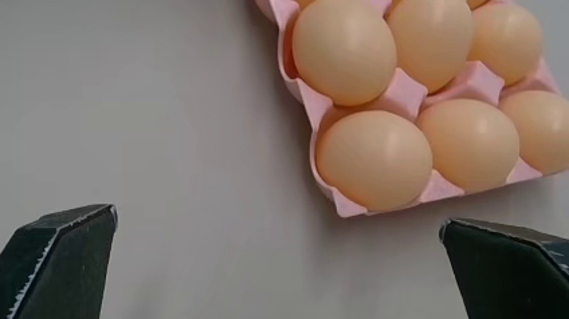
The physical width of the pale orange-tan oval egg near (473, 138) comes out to four centimetres.
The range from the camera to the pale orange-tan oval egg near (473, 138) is twenty-one centimetres.
